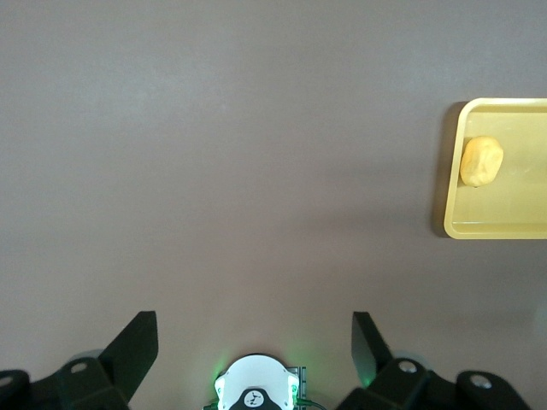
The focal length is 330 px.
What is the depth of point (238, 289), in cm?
68.9
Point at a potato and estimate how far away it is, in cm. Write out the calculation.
Position in the image: (483, 154)
Opposite edges: (473, 186), (489, 137)
Apparent size = √((489 - 473)² + (186 - 137)²) = 52 px
Real size ≈ 9.0 cm
Distance from the camera = focal length · real size / apparent size = 330 · 9.0 / 52 = 57.1 cm
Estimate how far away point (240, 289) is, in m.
0.688
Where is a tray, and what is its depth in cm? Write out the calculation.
Position in the image: (506, 208)
Opposite edges: (495, 98), (495, 238)
Apparent size = 238 - 98 = 140 px
Real size ≈ 26.4 cm
Distance from the camera = focal length · real size / apparent size = 330 · 26.4 / 140 = 62.2 cm
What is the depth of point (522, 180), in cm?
63.4
